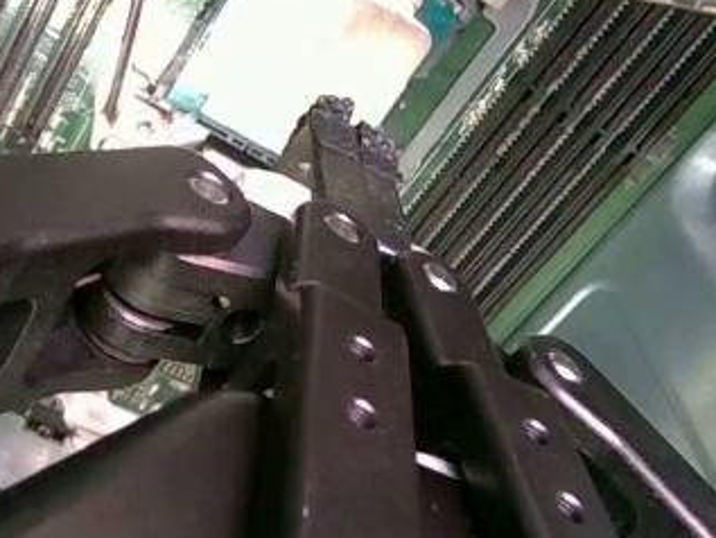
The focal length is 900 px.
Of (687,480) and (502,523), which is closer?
(502,523)

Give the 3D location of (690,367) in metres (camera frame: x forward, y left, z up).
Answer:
(0.194, -0.068, -0.020)

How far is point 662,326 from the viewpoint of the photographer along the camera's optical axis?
20.6 centimetres

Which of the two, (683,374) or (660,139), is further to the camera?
(660,139)

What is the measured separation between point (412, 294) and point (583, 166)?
0.112 meters

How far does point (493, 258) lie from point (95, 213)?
152mm

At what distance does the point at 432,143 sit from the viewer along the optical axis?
0.710 feet

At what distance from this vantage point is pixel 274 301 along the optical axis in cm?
10.9

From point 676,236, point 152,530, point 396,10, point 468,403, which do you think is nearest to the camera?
point 152,530

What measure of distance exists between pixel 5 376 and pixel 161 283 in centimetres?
2.1

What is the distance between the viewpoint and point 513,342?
24.9cm

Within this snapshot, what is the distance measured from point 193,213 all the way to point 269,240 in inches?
0.64

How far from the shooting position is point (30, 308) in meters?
0.094

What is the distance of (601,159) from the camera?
0.221m

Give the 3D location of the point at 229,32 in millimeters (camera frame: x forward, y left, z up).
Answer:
(190, 28, 51)

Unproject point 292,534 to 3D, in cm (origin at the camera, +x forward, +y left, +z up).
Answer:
(6.5, 0.5, -1.9)

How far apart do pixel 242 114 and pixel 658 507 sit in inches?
5.04

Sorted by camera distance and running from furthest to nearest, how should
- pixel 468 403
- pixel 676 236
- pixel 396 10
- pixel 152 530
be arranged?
pixel 676 236
pixel 396 10
pixel 468 403
pixel 152 530

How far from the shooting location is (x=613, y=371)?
21.3 centimetres

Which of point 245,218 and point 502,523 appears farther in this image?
point 245,218

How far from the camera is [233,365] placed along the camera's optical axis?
0.114 metres

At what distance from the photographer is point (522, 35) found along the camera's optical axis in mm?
203

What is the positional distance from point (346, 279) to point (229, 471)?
3.5 cm
